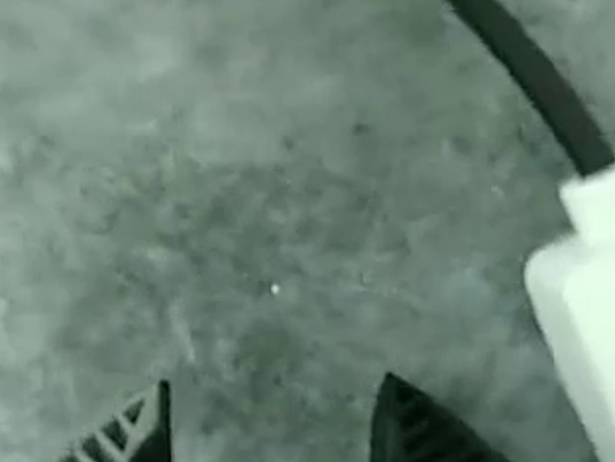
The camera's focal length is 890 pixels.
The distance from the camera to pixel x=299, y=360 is 136 mm.
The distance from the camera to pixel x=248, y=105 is 129 mm.
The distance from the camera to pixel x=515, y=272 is 133 mm.
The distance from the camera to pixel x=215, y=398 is 137 mm.
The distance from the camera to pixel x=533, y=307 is 135 mm.
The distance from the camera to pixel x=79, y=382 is 136 mm.
